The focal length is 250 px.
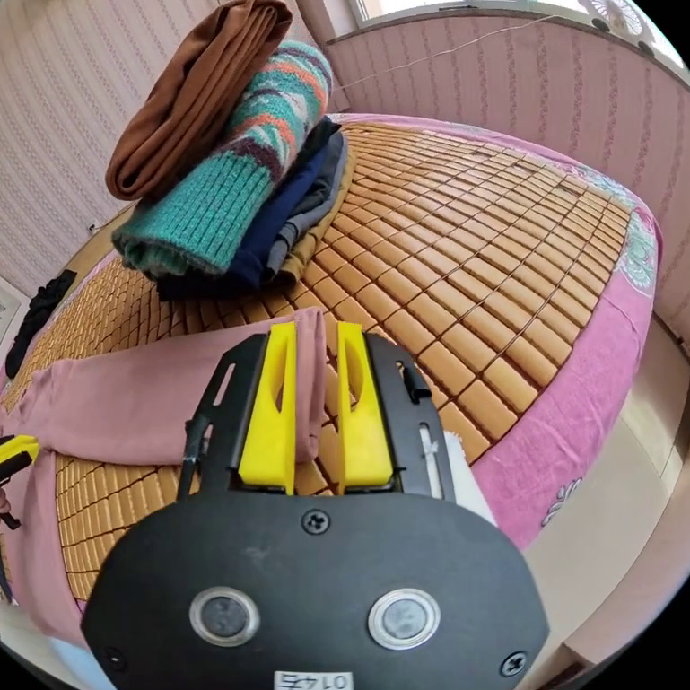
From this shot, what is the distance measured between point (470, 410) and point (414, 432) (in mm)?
119

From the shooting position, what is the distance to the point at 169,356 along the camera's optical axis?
9.93 inches

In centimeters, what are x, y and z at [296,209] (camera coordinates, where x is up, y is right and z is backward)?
(15.6, -5.4, -25.8)

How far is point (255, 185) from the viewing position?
18.7 centimetres

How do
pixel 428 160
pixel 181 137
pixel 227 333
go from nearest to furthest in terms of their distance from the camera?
pixel 181 137, pixel 227 333, pixel 428 160

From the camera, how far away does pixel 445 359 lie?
0.189 metres

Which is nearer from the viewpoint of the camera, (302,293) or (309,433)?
(309,433)

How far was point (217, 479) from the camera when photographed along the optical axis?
5.5 cm

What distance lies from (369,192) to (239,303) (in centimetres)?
25.7

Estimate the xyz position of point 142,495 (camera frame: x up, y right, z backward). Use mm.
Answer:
(-162, -201, -178)

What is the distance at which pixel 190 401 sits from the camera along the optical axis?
21.6 cm

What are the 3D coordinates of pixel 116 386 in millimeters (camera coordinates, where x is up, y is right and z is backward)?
(-62, -298, -242)

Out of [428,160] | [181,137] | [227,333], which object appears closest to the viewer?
[181,137]

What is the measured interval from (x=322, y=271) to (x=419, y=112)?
145.1 centimetres

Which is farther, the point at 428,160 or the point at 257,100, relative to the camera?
the point at 428,160

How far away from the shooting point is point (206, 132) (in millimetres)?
167

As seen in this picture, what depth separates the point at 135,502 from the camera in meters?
0.175

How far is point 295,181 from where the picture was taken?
0.844 feet

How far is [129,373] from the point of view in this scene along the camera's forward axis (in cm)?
25.0

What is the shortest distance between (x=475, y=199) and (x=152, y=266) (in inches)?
15.50

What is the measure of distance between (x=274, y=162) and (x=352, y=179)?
0.237m

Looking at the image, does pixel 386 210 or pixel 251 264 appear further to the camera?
pixel 386 210

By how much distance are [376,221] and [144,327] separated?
1.261ft
